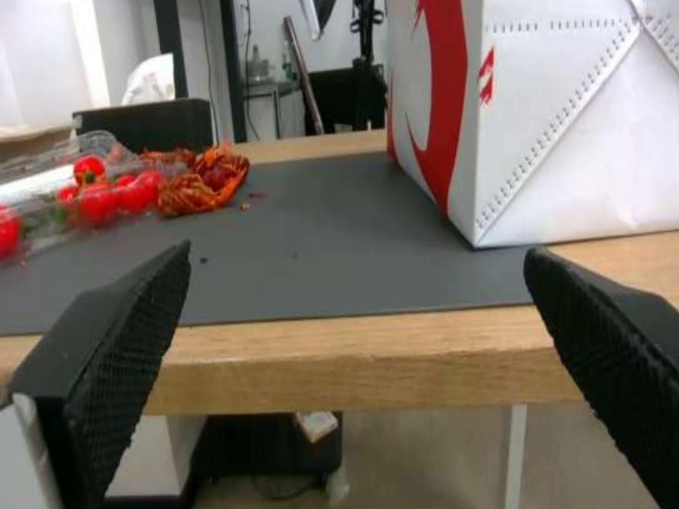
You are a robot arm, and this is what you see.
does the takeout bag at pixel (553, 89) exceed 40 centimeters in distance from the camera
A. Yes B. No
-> B
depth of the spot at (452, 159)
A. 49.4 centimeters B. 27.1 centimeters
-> B
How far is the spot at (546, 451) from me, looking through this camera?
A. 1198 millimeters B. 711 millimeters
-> A
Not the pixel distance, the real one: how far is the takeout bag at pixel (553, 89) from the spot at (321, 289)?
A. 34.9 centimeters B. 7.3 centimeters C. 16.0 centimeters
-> C
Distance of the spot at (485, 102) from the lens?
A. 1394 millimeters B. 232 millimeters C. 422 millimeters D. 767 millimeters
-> B
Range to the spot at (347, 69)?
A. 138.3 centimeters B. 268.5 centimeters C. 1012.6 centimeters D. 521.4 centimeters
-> B
